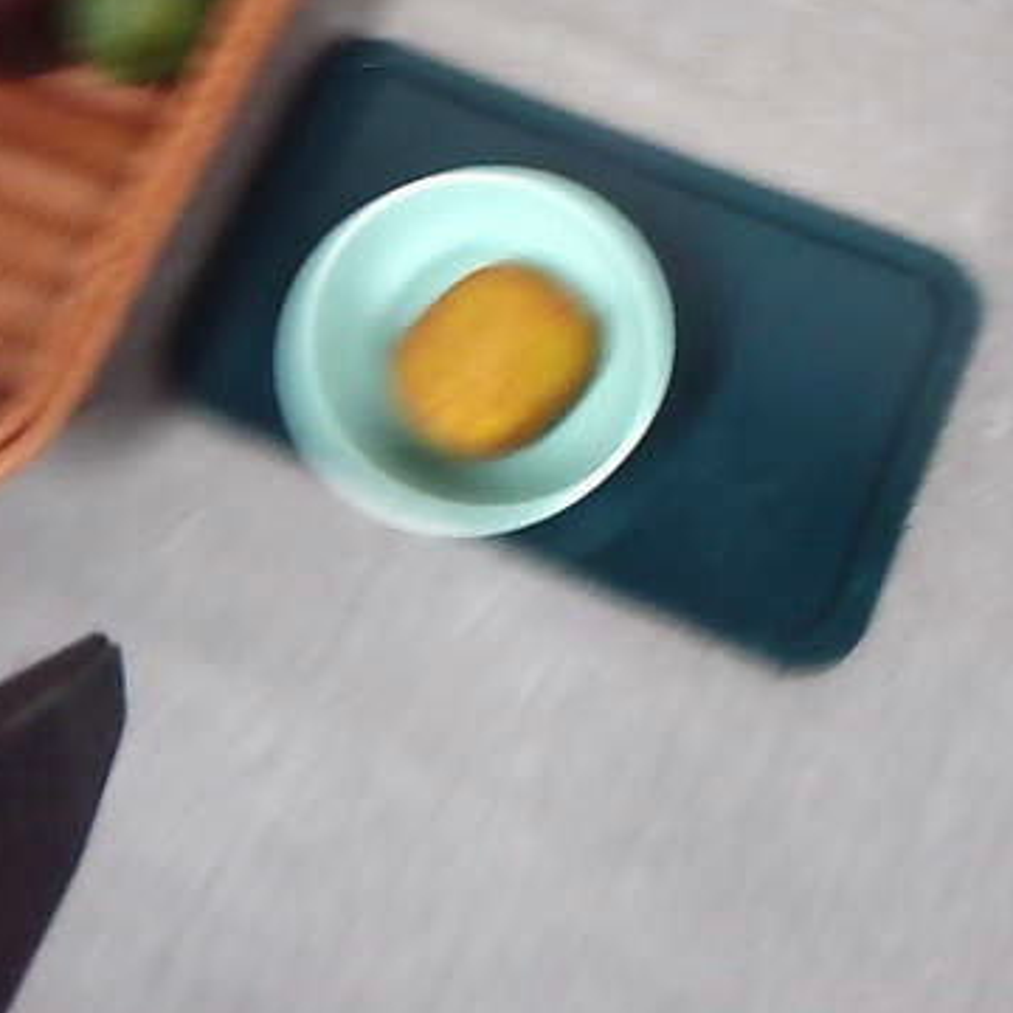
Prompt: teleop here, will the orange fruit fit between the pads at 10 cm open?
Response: Yes

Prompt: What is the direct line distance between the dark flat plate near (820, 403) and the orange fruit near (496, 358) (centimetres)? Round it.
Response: 12 cm

